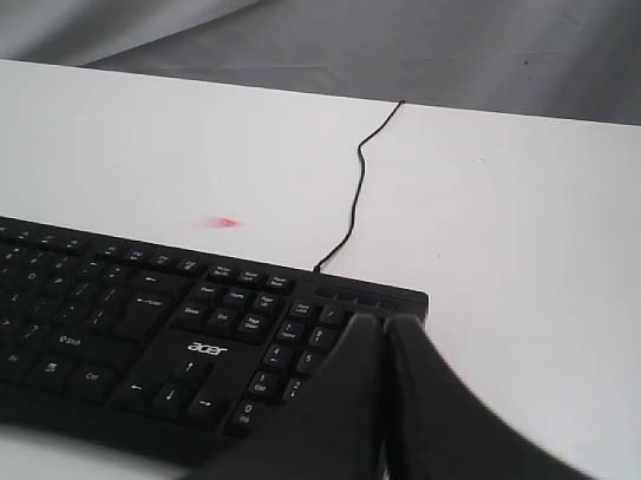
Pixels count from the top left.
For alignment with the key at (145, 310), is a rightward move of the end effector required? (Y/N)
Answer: N
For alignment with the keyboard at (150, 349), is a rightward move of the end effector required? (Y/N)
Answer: N
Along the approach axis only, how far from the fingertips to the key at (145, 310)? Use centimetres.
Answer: Still 19.9 cm.
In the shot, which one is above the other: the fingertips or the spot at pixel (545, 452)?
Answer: In the shot, the fingertips are above the spot at pixel (545, 452).
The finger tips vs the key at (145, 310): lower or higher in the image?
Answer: The finger tips are lower in the image.
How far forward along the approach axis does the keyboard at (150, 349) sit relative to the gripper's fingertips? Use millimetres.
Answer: About 172 mm along the axis.
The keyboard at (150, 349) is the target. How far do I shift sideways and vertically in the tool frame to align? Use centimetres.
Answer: Go 12.1 cm to the left and 10.0 cm down.
